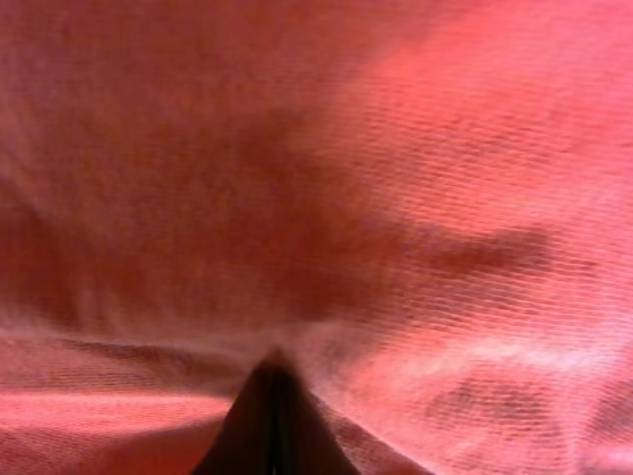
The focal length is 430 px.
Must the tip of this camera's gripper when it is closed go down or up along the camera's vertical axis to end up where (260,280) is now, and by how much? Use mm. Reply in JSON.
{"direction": "up", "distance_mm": 27}

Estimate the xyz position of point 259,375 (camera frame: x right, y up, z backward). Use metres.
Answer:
(-0.012, -0.029, -0.089)

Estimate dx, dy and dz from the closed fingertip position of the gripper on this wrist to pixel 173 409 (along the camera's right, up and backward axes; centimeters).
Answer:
(-2.4, -0.6, -0.3)

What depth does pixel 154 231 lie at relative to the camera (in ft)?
0.242

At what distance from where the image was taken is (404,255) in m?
0.073

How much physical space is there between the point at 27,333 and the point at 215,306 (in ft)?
0.147

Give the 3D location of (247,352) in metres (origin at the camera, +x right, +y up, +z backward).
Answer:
(-0.014, -0.024, -0.088)

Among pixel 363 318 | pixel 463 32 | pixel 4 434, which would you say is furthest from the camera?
pixel 4 434

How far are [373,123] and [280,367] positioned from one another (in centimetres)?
5.3

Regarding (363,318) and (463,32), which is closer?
(463,32)

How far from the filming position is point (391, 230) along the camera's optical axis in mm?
71

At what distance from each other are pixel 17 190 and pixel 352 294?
0.204ft

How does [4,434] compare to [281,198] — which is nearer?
[281,198]

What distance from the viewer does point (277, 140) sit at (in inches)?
2.57

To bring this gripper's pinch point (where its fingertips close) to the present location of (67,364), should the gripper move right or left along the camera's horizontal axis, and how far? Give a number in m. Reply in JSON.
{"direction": "left", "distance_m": 0.047}

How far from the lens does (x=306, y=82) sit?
0.199 ft

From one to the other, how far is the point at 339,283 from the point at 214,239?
24 mm

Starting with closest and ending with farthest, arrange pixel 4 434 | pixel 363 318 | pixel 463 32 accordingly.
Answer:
pixel 463 32 < pixel 363 318 < pixel 4 434

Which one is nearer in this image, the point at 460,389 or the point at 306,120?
the point at 306,120

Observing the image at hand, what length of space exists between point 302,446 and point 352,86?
0.170 feet

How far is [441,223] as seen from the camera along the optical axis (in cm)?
6.9

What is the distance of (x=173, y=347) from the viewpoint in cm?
8.9

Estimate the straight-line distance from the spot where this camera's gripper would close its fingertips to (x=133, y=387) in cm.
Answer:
3.2

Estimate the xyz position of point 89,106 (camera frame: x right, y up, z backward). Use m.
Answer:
(-0.035, 0.020, -0.062)

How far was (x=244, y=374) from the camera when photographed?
92 millimetres

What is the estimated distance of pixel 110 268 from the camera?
3.08 inches

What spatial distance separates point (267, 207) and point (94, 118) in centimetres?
3.0
